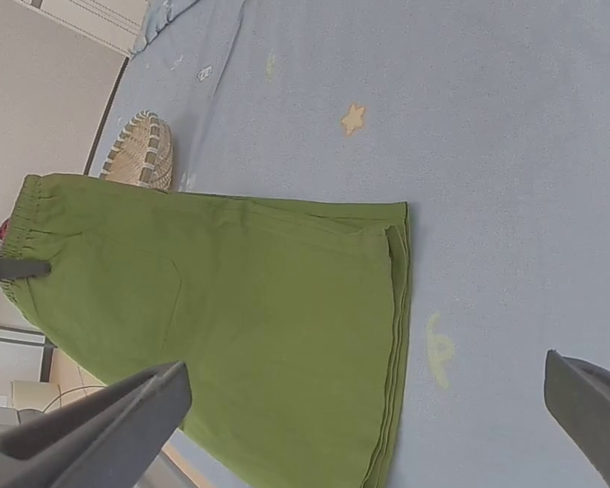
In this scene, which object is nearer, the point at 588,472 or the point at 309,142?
the point at 588,472

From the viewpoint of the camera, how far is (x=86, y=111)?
3.14 meters

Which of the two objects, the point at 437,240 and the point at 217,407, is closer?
the point at 437,240

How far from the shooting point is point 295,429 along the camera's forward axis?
33.0 centimetres

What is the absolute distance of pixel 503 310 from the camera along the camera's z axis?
0.24 m

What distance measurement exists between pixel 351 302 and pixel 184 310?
0.22 m

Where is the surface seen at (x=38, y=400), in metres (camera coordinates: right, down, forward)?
(-2.151, 1.311, 2.750)

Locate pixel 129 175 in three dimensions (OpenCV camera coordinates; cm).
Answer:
(-38.5, -13.7, 79.9)

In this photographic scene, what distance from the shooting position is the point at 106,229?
0.44m

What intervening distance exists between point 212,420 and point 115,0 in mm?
2206

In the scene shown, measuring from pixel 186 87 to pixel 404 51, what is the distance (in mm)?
559

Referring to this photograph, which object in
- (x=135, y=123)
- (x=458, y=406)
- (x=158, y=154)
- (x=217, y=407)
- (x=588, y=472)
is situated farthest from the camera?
(x=135, y=123)

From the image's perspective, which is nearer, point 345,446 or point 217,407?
point 345,446

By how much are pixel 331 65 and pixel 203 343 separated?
35.3 cm

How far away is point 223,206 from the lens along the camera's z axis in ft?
1.54

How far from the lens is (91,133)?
3224 millimetres

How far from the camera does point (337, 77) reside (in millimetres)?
407

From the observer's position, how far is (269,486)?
0.32m

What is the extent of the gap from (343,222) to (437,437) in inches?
7.61

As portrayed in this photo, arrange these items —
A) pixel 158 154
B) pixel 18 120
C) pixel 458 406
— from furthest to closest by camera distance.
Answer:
1. pixel 18 120
2. pixel 158 154
3. pixel 458 406

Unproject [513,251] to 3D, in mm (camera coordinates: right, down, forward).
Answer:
(140, 8, 238)

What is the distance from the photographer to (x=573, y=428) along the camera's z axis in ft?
0.24

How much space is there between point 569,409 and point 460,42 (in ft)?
1.05
